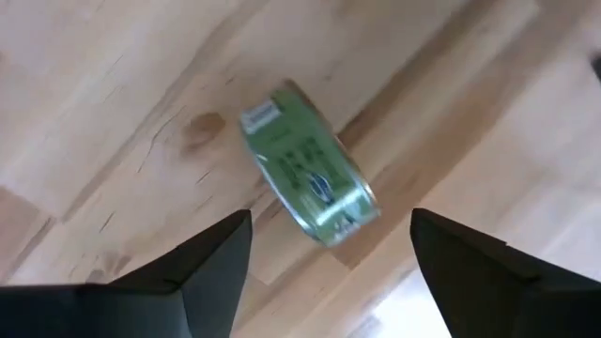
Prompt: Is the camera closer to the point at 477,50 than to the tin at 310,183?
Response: nope

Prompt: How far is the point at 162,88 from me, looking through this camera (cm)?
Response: In this image, the depth of the point at 162,88 is roughly 17.9 cm.

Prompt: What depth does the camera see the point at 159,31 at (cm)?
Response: The distance from the camera to the point at 159,31 is 17.1 cm.

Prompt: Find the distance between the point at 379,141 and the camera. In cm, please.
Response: Measured from the camera, the point at 379,141 is 21.6 cm away.

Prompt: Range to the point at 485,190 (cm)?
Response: The point at 485,190 has a depth from the camera of 24.6 cm.

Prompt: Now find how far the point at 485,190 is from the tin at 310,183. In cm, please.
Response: Between the tin at 310,183 and the point at 485,190, the distance is 18.9 cm.

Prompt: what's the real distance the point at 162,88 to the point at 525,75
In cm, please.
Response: The point at 525,75 lies at a distance from the point at 162,88 of about 25.2 cm.

